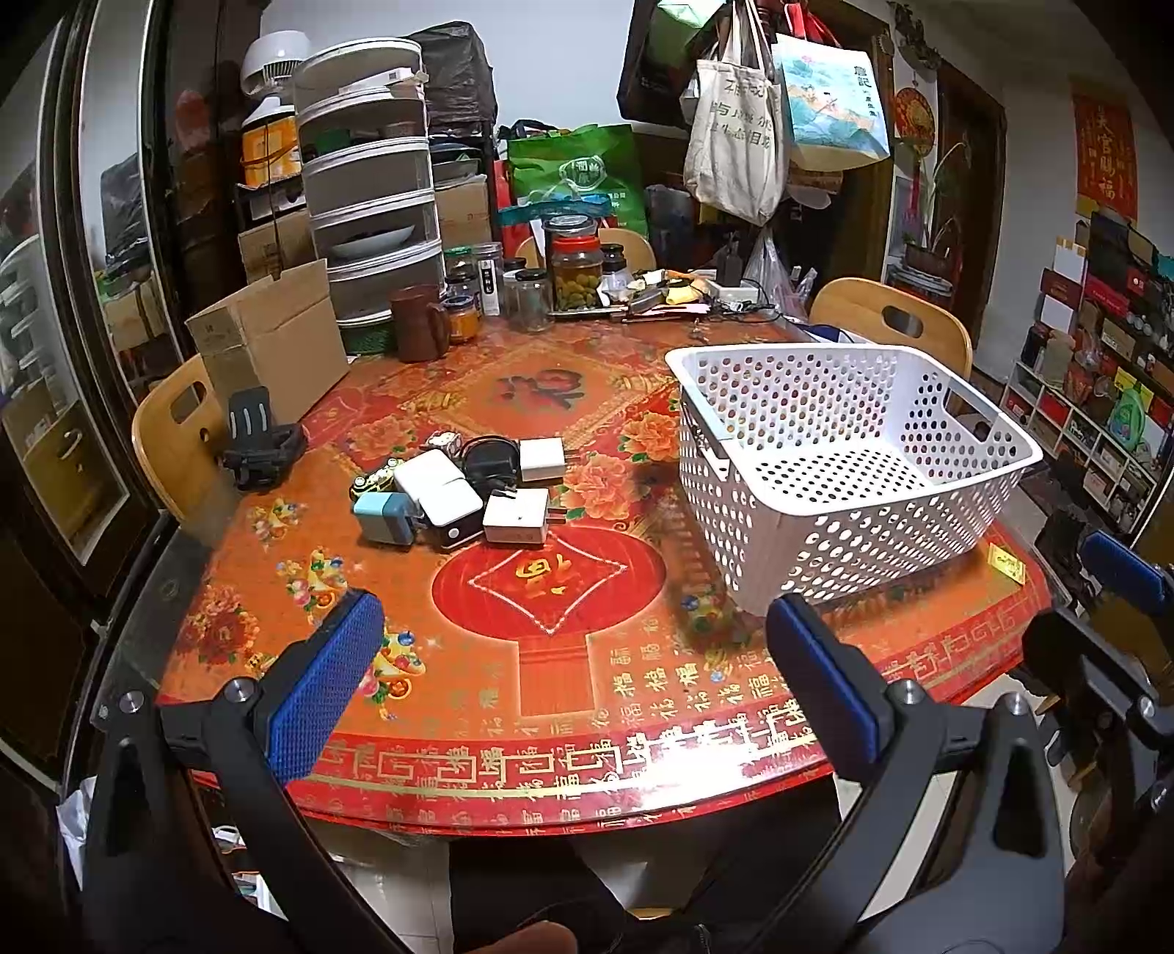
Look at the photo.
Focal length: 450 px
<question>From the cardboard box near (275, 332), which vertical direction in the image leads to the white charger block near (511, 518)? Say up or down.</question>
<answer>down</answer>
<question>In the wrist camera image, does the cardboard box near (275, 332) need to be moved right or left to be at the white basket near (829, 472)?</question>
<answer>right</answer>
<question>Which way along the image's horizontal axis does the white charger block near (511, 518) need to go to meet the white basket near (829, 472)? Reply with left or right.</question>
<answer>right</answer>
